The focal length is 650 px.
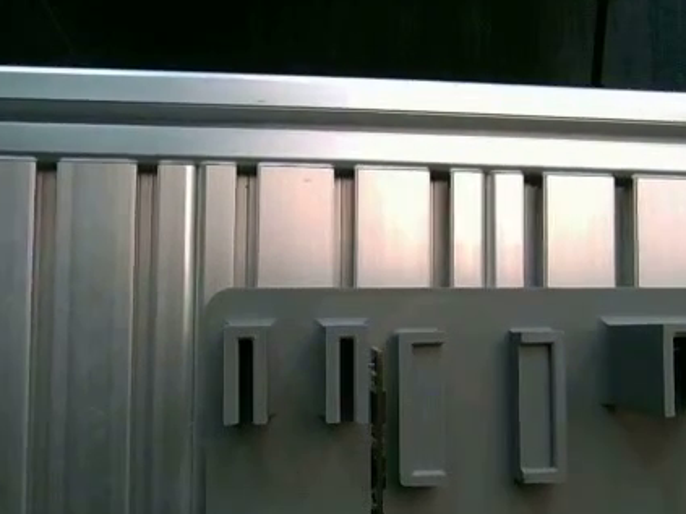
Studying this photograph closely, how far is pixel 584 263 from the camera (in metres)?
0.270

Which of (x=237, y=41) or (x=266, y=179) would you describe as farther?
(x=237, y=41)

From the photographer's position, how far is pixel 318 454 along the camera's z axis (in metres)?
0.246

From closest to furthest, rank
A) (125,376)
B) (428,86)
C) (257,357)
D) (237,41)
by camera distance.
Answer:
(257,357)
(125,376)
(428,86)
(237,41)

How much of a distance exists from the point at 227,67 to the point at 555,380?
97.8cm

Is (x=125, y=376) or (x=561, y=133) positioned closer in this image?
(x=125, y=376)

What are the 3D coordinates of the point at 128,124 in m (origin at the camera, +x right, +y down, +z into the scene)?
(-0.088, -0.054, 0.266)

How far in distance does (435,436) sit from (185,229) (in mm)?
127

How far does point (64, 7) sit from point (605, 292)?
1098 mm

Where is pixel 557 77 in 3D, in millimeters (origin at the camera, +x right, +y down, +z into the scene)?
(378, -317, 1161)

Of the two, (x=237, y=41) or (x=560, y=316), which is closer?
(x=560, y=316)

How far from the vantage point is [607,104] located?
27.8 centimetres

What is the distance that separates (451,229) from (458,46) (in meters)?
0.968

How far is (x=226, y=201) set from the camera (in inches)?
10.24

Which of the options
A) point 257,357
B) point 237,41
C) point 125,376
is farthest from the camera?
point 237,41

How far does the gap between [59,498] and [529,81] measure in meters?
1.091

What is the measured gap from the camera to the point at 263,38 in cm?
111.8

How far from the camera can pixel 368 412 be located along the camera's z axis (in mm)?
243

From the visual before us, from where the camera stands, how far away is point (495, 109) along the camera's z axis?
273 mm

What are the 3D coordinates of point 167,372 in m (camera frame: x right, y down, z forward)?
(-0.069, 0.045, 0.250)

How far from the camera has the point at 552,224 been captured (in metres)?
0.271

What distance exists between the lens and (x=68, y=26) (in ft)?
3.576

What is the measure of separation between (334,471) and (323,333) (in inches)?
2.12
